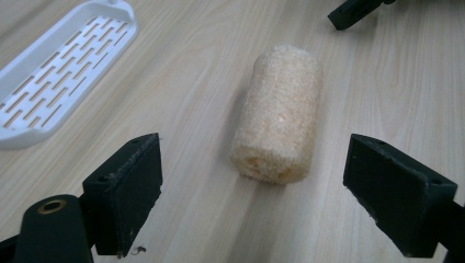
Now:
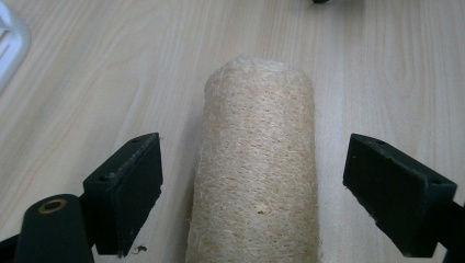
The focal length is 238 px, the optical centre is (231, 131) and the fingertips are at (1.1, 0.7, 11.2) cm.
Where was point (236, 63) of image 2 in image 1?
[277, 47]
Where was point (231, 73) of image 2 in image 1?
[273, 52]
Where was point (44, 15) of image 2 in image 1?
[149, 16]
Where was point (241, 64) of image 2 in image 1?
[280, 48]
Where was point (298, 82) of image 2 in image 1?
[313, 63]
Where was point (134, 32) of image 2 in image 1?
[206, 33]
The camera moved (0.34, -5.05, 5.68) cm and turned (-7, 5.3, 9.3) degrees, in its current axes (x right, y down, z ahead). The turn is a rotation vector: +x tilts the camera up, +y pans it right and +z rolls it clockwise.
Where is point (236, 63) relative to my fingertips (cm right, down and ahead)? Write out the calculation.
Same point in image 1: (277, 47)
Lens distortion: small
Without the rotation = (277, 47) rotated by (7, -5.3, -9.3) degrees = (239, 9)
Disparity in y = 9 - 63 = -54 px
Pixels from centre = 9 - 131 = -122 px
Depth = (focal length · move down - pixels from centre · move ahead) / disparity = (238 · (-5.05) - (-122) · 5.68) / (-54) = (-1201.9 - (-692.96)) / (-54) = -508.94 / (-54) = 9.4 cm
Right of the camera = (x - centre x) · depth / focal length = (236 - 231) · 9.4 / 238 = 0.2 cm
Down from the camera = (y - centre y) · depth / focal length = (63 - 131) · 9.4 / 238 = -2.7 cm
Offset = (right, down, depth) - fingertips = (0.2, -2.7, 9.4) - (1.1, 0.7, 11.2) = (-0.9, -3.4, -1.8) cm
Would closing now pinch that exact spot? no
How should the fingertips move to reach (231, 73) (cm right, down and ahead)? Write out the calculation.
Same point in image 1: (273, 52)
Lens distortion: small
Without the rotation = (273, 52) rotated by (7, -5.3, -9.3) degrees = (236, 15)
Disparity in y = 15 - 73 = -58 px
Pixels from centre = 15 - 131 = -116 px
Depth = (focal length · move down - pixels from centre · move ahead) / disparity = (238 · (-5.05) - (-116) · 5.68) / (-58) = (-1201.9 - (-658.88)) / (-58) = -543.02 / (-58) = 9.4 cm
Right of the camera = (x - centre x) · depth / focal length = (231 - 231) · 9.4 / 238 = 0.0 cm
Down from the camera = (y - centre y) · depth / focal length = (73 - 131) · 9.4 / 238 = -2.3 cm
Offset = (right, down, depth) - fingertips = (0.0, -2.3, 9.4) - (1.1, 0.7, 11.2) = (-1.1, -3.0, -1.8) cm
Would closing now pinch that exact spot? no
